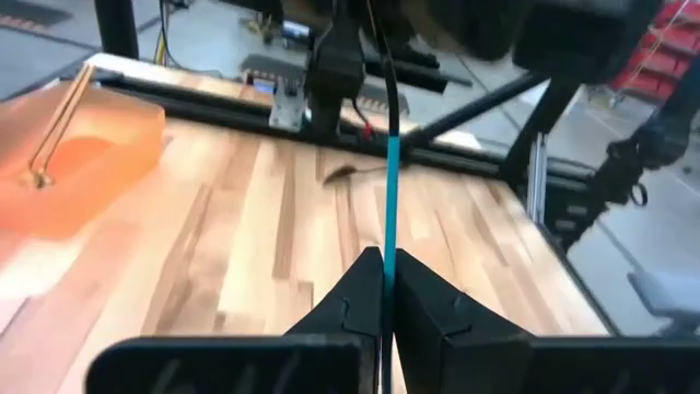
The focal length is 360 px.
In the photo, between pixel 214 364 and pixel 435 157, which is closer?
pixel 214 364

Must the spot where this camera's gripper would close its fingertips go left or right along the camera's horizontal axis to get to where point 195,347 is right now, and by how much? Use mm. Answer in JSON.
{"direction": "left", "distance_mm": 26}

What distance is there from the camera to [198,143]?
0.501 metres

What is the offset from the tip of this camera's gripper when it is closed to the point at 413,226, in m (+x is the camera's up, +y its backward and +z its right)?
(-0.016, -0.376, 0.073)

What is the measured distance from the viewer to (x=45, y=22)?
256.6 cm

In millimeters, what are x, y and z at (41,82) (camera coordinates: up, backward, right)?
(666, -1986, -1769)

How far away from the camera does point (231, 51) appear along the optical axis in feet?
9.928

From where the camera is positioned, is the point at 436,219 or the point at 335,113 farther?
the point at 335,113

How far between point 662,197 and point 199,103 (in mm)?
4040

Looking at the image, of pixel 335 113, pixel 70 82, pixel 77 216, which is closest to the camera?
pixel 77 216

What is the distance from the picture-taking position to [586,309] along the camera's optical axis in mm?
447

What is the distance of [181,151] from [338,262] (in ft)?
0.877

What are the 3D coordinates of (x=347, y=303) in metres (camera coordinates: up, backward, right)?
(-0.020, -0.069, -0.001)

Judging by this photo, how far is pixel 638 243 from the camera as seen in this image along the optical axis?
2420 mm

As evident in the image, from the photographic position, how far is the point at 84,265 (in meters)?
0.314

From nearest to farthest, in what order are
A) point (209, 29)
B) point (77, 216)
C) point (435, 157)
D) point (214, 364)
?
point (214, 364)
point (77, 216)
point (435, 157)
point (209, 29)

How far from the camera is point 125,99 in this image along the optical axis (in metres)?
0.428

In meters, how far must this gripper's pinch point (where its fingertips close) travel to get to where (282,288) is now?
0.264

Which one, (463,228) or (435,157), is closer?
(463,228)

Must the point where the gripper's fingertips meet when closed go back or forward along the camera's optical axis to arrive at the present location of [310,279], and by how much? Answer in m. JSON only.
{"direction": "forward", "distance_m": 0.260}

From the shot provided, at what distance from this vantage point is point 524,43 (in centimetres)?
14.3

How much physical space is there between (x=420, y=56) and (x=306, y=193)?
607 millimetres

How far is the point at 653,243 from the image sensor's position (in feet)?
8.135

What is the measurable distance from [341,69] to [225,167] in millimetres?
207

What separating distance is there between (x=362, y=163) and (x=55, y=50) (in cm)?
277.0

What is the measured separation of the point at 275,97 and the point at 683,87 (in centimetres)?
74.2

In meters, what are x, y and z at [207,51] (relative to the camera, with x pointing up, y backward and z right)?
(1.217, -2.889, -1.198)
